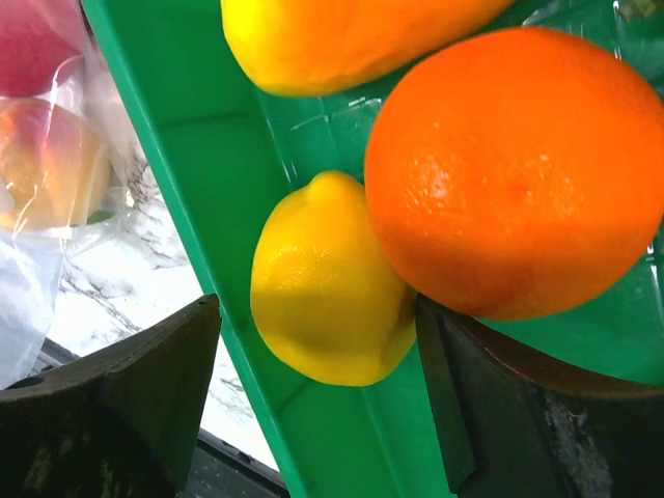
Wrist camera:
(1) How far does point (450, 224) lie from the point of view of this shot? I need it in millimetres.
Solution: 91mm
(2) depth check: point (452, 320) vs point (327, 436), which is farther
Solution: point (327, 436)
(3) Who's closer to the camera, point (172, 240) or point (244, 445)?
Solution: point (172, 240)
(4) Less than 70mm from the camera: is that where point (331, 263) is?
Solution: nope
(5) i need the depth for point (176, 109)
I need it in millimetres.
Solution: 156mm
